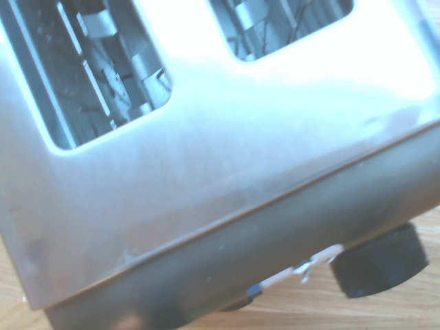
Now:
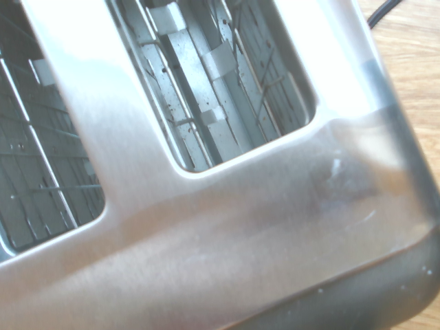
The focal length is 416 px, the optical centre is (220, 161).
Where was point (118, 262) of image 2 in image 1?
[182, 139]
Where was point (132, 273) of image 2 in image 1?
[194, 148]
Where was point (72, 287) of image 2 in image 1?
[141, 161]
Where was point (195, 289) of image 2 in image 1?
[249, 162]
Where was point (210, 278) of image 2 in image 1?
[263, 151]
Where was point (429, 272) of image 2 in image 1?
out of view
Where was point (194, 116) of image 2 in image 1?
hidden
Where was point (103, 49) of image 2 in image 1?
out of view
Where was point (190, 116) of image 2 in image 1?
hidden
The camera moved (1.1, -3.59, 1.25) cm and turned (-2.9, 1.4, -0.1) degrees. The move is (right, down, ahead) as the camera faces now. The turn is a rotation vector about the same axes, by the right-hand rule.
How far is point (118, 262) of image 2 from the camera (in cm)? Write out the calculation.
In image 1: (182, 139)
Lens distortion: small
Without the rotation = (182, 139) rotated by (2.9, -1.4, 0.1) degrees = (172, 118)
Parallax in y = 118 - 262 = -144 px
Pixels from centre = 118 - 161 = -43 px
Depth = (focal length * move down - pixels from centre * move ahead) / parallax = (416 * (-3.59) - (-43) * 1.25) / (-144) = (-1493.44 - (-53.75)) / (-144) = -1439.69 / (-144) = 10.0 cm
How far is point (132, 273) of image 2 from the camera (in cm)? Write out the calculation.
In image 1: (194, 148)
Lens distortion: small
Without the rotation = (194, 148) rotated by (2.9, -1.4, 0.1) degrees = (184, 127)
Parallax in y = 127 - 273 = -146 px
Pixels from centre = 127 - 161 = -34 px
Depth = (focal length * move down - pixels from centre * move ahead) / parallax = (416 * (-3.59) - (-34) * 1.25) / (-146) = (-1493.44 - (-42.5)) / (-146) = -1450.94 / (-146) = 9.9 cm
